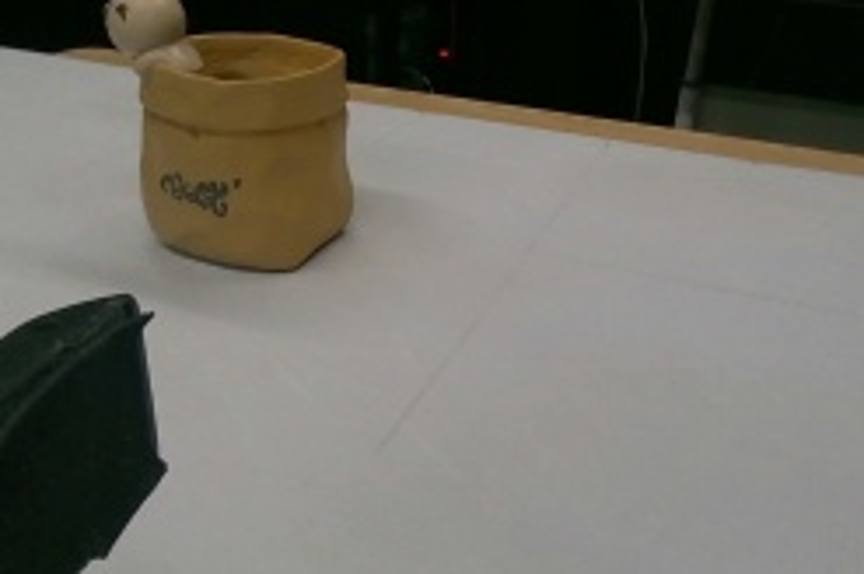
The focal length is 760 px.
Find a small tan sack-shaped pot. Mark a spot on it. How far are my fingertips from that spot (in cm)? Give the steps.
Where the fingertips would meet: pixel (520, 344), depth ≈ 11.2 cm
Small tan sack-shaped pot: pixel (246, 187), depth ≈ 28.1 cm
Forward = object depth - fingertip depth = 28.1 - 11.2 = 16.9 cm
Right of the fingertips ≈ -8.8 cm
Down from the fingertips ≈ -4.8 cm
Straight-line distance = sqrt(forward^2 + right^2 + down^2) = sqrt(16.9^2 + (-8.8)^2 + (-4.8)^2) = 19.6 cm
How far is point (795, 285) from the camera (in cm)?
30.3
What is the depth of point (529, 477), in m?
0.209
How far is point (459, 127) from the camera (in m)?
0.457
